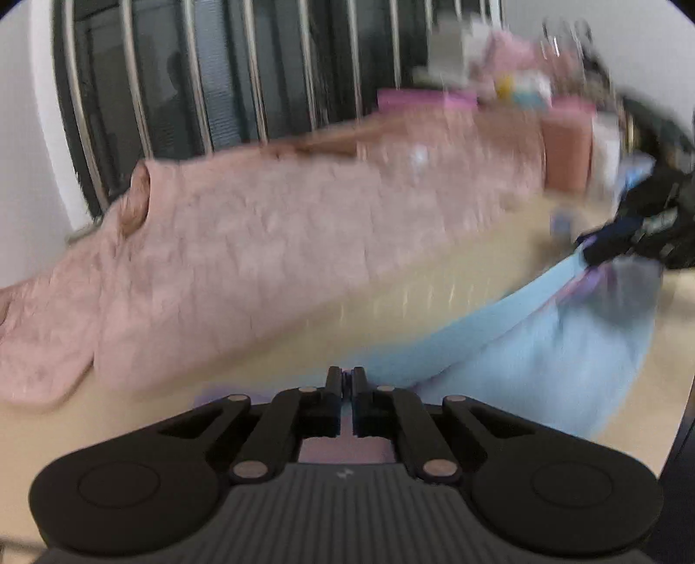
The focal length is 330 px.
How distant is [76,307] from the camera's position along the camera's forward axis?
29.3cm

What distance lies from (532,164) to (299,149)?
19.12 inches

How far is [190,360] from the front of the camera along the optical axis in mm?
227

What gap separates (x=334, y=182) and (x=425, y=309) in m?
0.337

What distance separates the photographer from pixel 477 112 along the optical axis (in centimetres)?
53.9

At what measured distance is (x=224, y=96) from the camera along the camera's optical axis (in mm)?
621

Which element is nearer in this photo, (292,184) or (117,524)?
(117,524)

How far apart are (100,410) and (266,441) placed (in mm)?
228

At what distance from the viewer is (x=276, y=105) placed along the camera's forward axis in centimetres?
70.9

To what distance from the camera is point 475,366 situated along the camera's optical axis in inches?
8.02

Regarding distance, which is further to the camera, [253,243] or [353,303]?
[253,243]

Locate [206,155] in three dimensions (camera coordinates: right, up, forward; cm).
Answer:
(-31.9, 31.6, 63.3)

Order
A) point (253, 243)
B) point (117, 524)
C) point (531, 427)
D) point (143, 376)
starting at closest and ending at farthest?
point (117, 524), point (531, 427), point (143, 376), point (253, 243)

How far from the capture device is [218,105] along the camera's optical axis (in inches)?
24.49

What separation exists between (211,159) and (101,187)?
26.3 cm

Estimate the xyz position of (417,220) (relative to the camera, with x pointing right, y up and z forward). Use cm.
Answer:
(8.5, 9.3, 38.5)

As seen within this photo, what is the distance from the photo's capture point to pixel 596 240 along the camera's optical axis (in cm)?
17.7

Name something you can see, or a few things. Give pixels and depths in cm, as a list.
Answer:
- beige table (391, 294): 28.4 cm
- pink quilted jacket (260, 243): 36.7 cm
